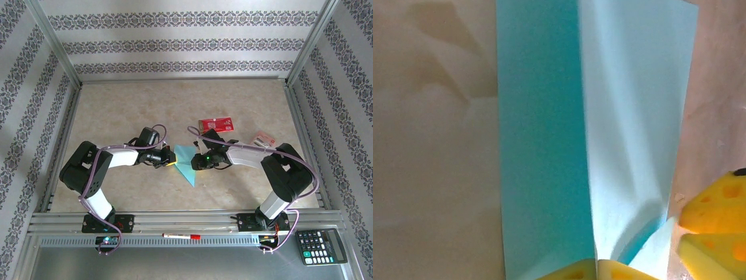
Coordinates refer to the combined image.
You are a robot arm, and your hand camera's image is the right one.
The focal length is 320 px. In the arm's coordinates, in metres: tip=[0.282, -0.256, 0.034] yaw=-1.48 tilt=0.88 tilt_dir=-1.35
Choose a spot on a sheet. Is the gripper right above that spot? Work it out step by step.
Sheet: at (540, 126)
Going straight down, the gripper lands at: (558, 253)
Offset right in the image: about -0.003 m
Offset up in the image: about 0.043 m
Image right, in the arm's axes = (cos(yaw), sin(yaw)) = (cos(-1.48), sin(-1.48)) = (0.091, -0.996)
Image up, in the arm's axes = (-sin(yaw), cos(yaw)) = (0.996, 0.091)
Move = offset right * image right + offset up * image up = -0.003 * (0.091, -0.996) + 0.043 * (0.996, 0.091) = (0.043, 0.007) m
Goal = tip + move = (0.282, -0.256) + (0.043, 0.007) = (0.325, -0.249) m
Distance to move = sqrt(0.043^2 + 0.007^2) = 0.044 m
Lined up (within 0.02 m)? 0.044 >= 0.02, so no
